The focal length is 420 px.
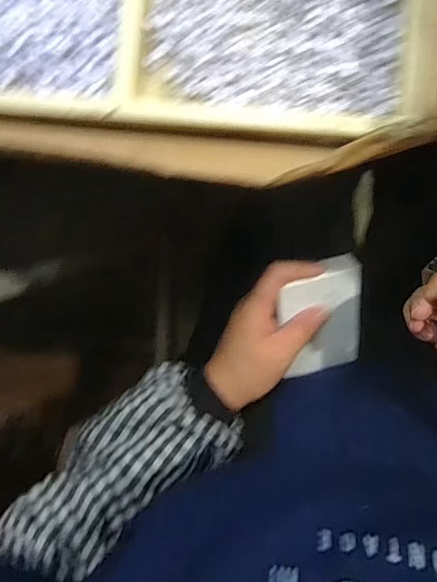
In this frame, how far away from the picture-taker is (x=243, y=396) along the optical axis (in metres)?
0.351

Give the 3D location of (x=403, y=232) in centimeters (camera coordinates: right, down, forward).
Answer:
(36.0, -11.4, 77.2)

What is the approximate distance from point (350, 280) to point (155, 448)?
192 millimetres

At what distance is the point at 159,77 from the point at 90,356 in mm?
819

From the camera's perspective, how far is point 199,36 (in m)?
0.212

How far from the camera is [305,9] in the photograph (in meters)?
0.189

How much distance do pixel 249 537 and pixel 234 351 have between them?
0.422 feet

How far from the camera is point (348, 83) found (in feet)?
0.659

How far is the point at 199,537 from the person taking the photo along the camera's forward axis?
245 mm

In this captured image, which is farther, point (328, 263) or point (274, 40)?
point (328, 263)

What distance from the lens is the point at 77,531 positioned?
0.346 metres

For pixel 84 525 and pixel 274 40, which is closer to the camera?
pixel 274 40

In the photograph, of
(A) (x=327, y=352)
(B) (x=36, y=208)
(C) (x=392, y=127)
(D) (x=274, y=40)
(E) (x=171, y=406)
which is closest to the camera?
(C) (x=392, y=127)

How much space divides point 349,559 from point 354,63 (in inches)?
9.48

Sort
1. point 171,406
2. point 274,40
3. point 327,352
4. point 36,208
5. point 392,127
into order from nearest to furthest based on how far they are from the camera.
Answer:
point 392,127 → point 274,40 → point 171,406 → point 327,352 → point 36,208

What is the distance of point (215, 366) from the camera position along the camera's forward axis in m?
0.357

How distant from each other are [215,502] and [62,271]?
0.784 m

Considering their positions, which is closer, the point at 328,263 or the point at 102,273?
the point at 328,263

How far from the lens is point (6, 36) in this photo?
0.713ft

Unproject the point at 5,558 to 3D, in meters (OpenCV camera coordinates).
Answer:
(-0.128, 0.154, 0.341)

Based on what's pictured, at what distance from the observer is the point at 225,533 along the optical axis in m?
0.243

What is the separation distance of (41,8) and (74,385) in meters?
0.850

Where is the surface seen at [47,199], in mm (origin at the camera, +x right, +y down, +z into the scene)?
(-353, -205, 899)
